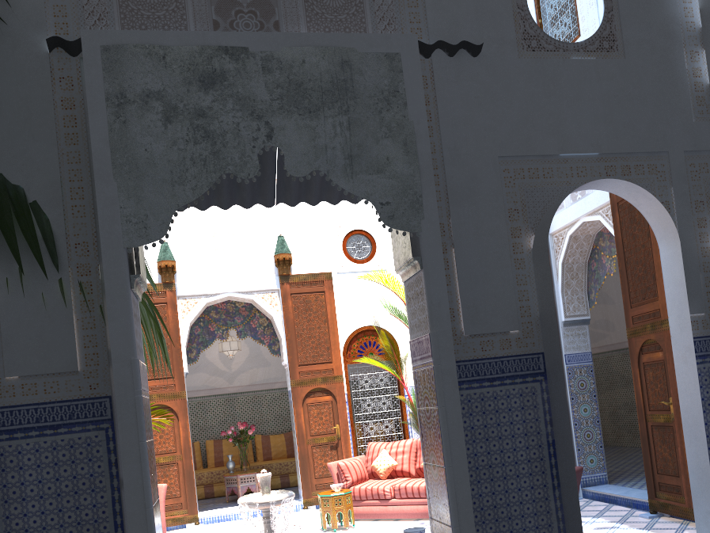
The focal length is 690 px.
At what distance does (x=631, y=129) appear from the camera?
3.35m

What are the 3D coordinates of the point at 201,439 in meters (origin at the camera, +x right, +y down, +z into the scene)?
(-2.09, 2.33, 9.23)

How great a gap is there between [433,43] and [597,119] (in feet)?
2.74

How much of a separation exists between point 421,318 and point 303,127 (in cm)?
86

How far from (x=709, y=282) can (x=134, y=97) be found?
8.67 ft

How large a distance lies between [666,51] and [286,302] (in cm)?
478

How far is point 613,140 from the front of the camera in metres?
3.32

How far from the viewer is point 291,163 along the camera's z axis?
8.81ft

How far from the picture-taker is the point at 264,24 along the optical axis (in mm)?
3093

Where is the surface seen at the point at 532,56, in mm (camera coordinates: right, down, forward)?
(811, -944, 3330)

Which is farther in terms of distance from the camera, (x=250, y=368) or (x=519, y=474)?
(x=250, y=368)

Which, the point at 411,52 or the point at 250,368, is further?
the point at 250,368

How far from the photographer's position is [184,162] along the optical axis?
2.60 meters

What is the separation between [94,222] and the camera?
9.09 feet

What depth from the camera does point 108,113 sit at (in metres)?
2.58

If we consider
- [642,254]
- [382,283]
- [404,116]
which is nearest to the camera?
[404,116]

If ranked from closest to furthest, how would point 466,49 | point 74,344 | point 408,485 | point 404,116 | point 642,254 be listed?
point 74,344
point 404,116
point 466,49
point 642,254
point 408,485

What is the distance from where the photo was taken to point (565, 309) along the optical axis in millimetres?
6203

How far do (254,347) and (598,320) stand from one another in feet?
15.9

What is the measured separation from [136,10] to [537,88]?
174cm

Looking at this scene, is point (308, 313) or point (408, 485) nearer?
point (408, 485)

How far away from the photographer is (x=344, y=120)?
2.75 meters

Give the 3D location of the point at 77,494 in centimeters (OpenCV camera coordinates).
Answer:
(-104, 85, 253)
